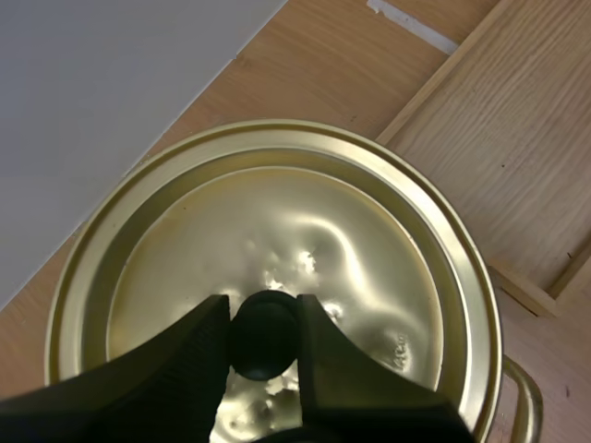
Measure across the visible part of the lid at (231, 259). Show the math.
Actual size ≈ 16.2 cm
Edges: (77, 240), (492, 291)
Apparent size = sqrt((492 - 77)^2 + (291 - 240)^2) = 418 px
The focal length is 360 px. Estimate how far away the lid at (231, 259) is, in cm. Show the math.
Distance = focal length * actual size / apparent size = 360 * 16.2 / 418 = 14.0 cm
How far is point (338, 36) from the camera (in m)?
0.301
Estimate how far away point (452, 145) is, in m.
0.262
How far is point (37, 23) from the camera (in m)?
0.346
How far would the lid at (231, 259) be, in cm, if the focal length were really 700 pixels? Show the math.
Distance = focal length * actual size / apparent size = 700 * 16.2 / 418 = 27.1 cm
